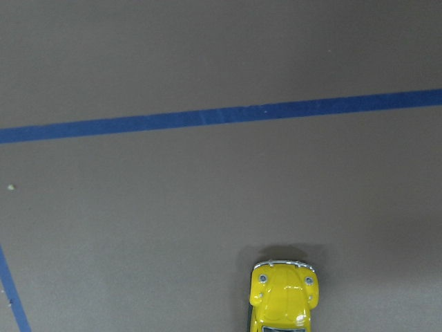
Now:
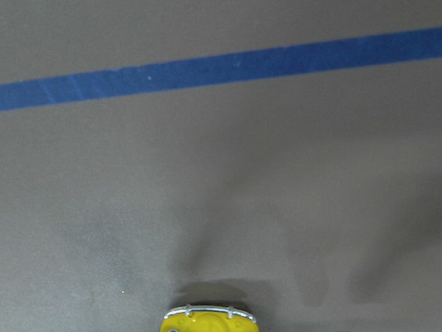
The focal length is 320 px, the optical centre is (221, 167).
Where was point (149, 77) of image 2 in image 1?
[265, 111]
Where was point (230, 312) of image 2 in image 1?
[298, 264]
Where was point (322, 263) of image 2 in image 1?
[360, 231]
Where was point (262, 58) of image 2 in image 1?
[332, 103]
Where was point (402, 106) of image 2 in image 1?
[411, 132]
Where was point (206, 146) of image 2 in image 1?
[293, 153]
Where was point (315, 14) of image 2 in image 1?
[364, 80]
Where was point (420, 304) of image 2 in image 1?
[423, 262]
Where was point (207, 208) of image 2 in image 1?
[290, 193]
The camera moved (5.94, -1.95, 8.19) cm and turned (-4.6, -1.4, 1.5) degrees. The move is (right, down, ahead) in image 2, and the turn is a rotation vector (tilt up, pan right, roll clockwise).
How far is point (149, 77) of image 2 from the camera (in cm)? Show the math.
Match in image 1: (265, 111)
Lens distortion: small
With the camera's turn undone = (265, 111) rotated by (4.6, 1.4, -1.5) degrees = (272, 83)
Parallax in x = 272 - 149 = 123 px
Pixels from centre = 272 - 221 = 51 px
Depth = (focal length × move right - pixels from centre × move ahead) / parallax = (320 × 5.94 - 51 × 8.19) / 123 = (1900.8 - 417.69) / 123 = 1483.11 / 123 = 12.1 cm
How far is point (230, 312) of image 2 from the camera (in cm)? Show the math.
Match in image 1: (298, 264)
Lens distortion: small
With the camera's turn undone = (298, 264) rotated by (4.6, 1.4, -1.5) degrees = (307, 235)
Parallax in x = 307 - 230 = 77 px
Pixels from centre = 307 - 221 = 86 px
Depth = (focal length × move right - pixels from centre × move ahead) / parallax = (320 × 5.94 - 86 × 8.19) / 77 = (1900.8 - 704.34) / 77 = 1196.46 / 77 = 15.5 cm
